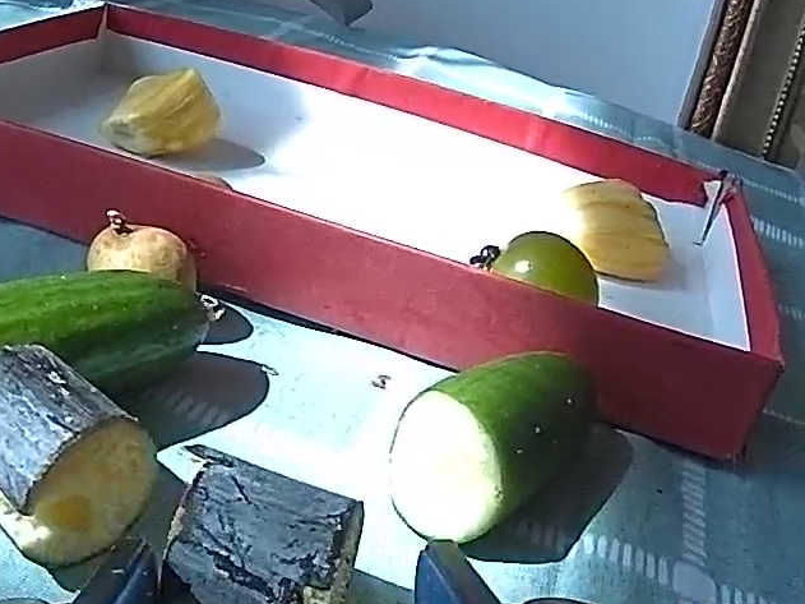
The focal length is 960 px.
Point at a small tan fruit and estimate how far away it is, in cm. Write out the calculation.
Position in the image: (128, 247)
Opposite edges: (93, 238), (192, 258)
Size in the image = sqrt((192 - 93)**2 + (258 - 238)**2) = 101 px
True size ~ 2.9 cm
Distance = focal length * true size / size in the image = 960 * 2.9 / 101 = 27.6 cm
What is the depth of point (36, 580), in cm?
17.7
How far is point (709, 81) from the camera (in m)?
0.650
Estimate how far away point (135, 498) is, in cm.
18.6
